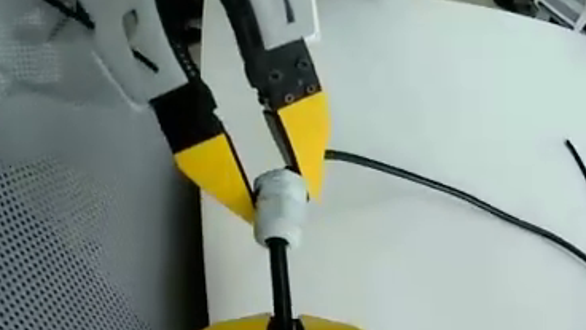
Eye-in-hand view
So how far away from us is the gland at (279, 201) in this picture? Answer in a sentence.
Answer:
The distance from the camera to the gland at (279, 201) is 12.5 cm.
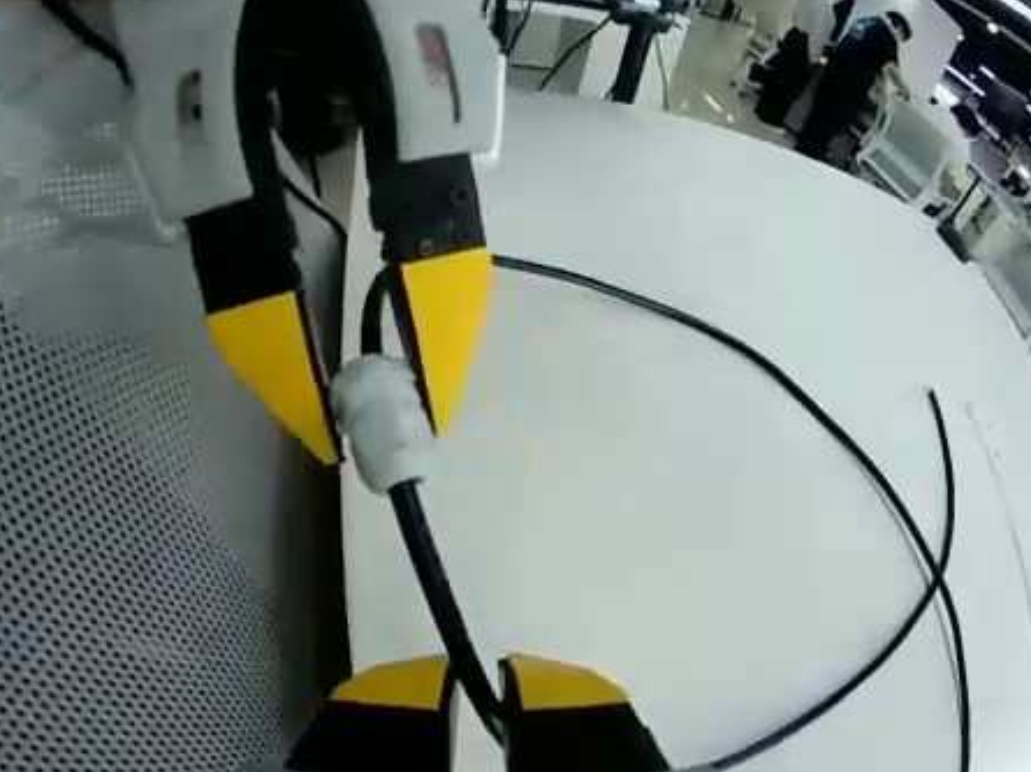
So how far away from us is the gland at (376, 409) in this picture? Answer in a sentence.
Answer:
The distance from the camera to the gland at (376, 409) is 10.4 cm.
